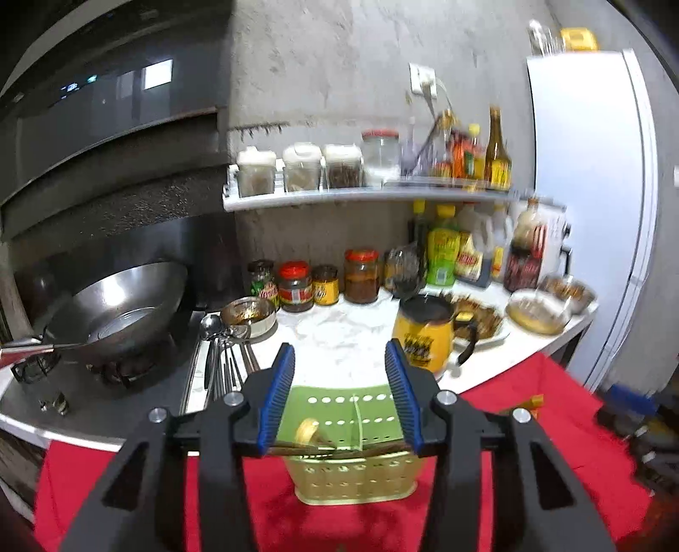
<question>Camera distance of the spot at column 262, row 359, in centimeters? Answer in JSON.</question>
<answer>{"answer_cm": 48.1}</answer>
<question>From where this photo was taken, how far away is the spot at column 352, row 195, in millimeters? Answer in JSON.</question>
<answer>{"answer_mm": 507}</answer>
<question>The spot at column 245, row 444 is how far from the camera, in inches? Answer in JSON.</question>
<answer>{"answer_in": 2.4}</answer>
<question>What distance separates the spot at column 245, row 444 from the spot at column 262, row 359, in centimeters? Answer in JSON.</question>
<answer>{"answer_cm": 44.8}</answer>
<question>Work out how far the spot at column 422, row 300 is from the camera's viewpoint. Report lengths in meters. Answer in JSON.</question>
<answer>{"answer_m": 0.399}</answer>
